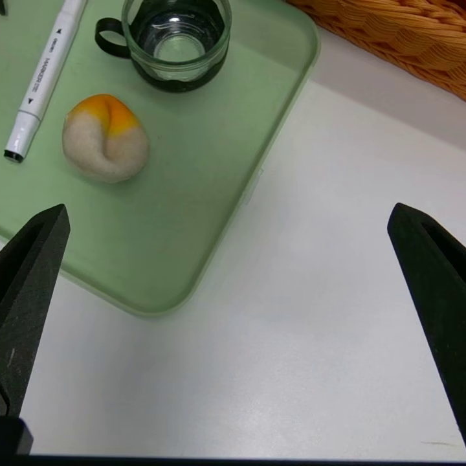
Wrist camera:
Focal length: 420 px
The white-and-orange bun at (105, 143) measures six centimetres across.
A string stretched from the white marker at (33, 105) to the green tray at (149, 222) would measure twelve centimetres.
